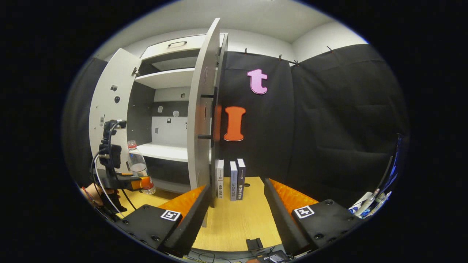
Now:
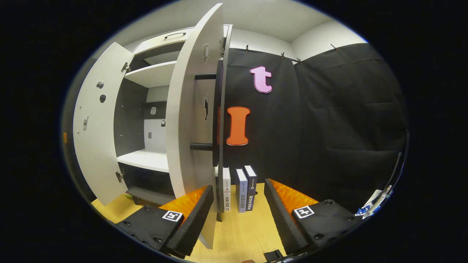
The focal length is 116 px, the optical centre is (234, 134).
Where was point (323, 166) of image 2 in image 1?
[313, 164]
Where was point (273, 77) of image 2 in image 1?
[269, 79]
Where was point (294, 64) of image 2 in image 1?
[290, 66]
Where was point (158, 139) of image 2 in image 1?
[163, 134]
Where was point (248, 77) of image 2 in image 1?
[245, 80]
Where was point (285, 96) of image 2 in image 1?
[279, 97]
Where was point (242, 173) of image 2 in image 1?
[234, 164]
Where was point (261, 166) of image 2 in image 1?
[253, 160]
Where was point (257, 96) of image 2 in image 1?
[252, 97]
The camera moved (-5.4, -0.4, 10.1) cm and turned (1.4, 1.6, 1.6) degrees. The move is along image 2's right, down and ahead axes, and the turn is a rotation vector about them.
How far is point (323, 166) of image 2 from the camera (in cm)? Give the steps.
In image 1: (313, 164)
Lens distortion: too large to triangulate
Depth by eye: about 68.1 cm
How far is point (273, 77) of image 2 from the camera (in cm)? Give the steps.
In image 1: (269, 79)
Lens distortion: too large to triangulate
Depth by eye: about 84.2 cm
